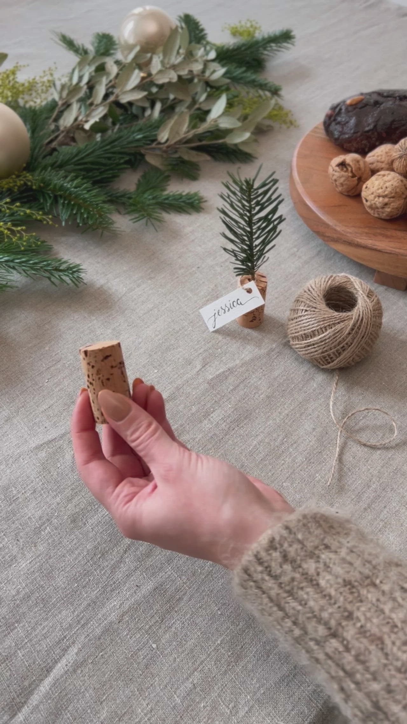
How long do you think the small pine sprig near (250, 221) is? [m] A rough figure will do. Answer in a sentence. It comes to about 0.08 m.
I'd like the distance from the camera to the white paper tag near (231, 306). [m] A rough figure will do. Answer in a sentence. I'd say 0.53 m.
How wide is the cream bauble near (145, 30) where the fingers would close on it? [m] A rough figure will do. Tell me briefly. Best guess: 0.06 m.
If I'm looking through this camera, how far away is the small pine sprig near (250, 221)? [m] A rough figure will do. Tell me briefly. About 0.47 m from the camera.
